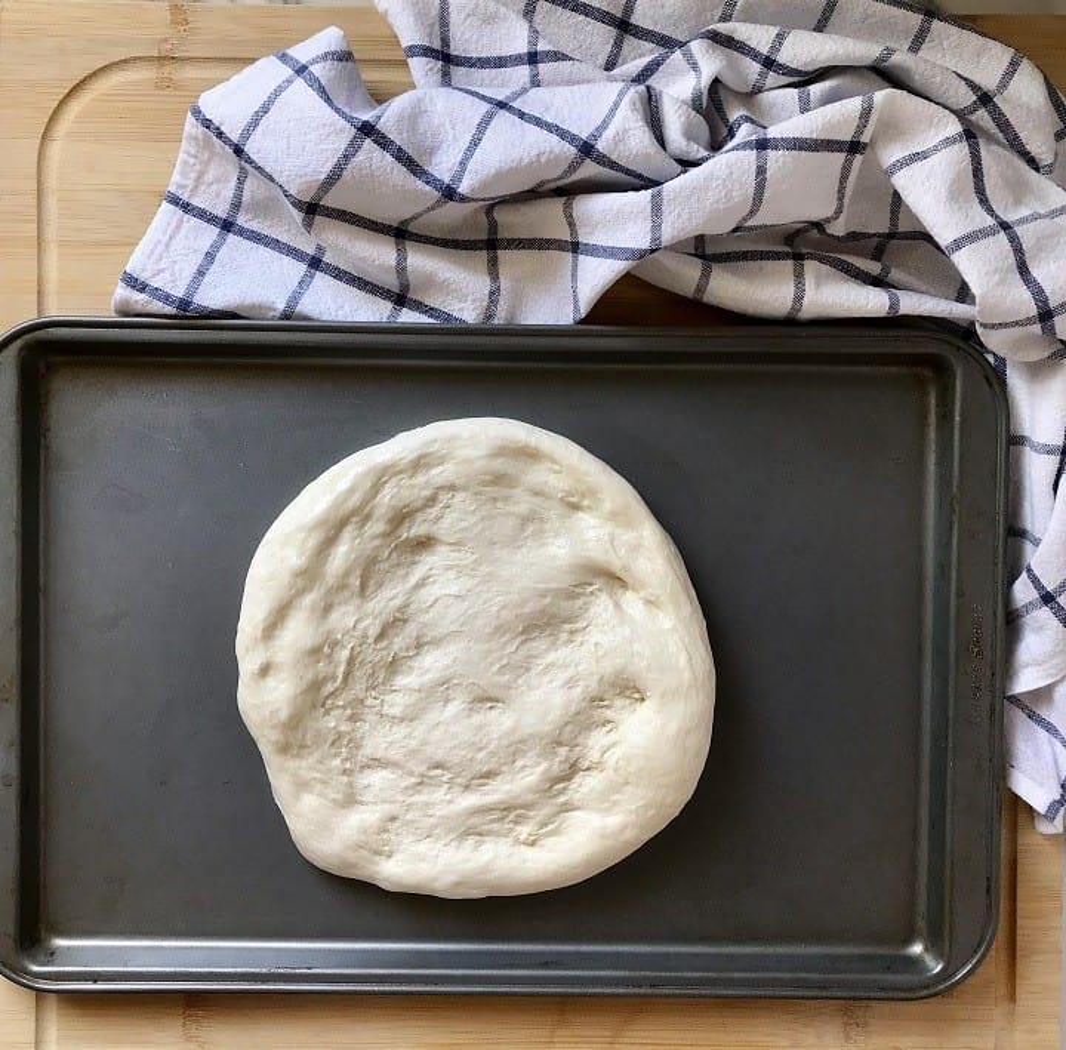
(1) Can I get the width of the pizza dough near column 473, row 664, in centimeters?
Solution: Approximately 21cm
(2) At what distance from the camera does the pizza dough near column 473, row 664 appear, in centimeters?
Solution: Approximately 65cm
